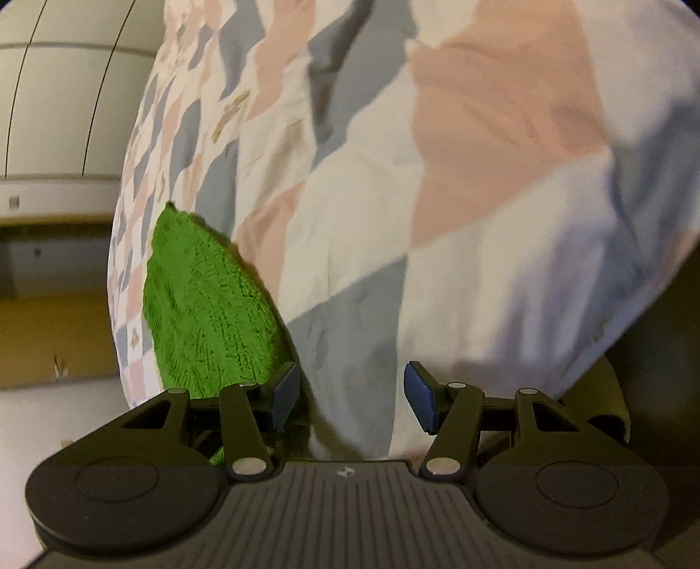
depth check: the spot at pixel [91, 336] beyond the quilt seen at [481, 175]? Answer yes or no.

Yes.

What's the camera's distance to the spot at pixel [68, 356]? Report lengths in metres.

About 1.679m.

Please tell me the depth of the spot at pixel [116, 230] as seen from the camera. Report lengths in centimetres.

About 112.9cm.

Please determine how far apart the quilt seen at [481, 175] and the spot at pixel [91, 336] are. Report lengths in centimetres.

About 268.1cm.

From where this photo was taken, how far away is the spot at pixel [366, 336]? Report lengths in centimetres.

About 21.5cm.

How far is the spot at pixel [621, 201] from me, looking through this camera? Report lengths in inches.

About 4.2in.

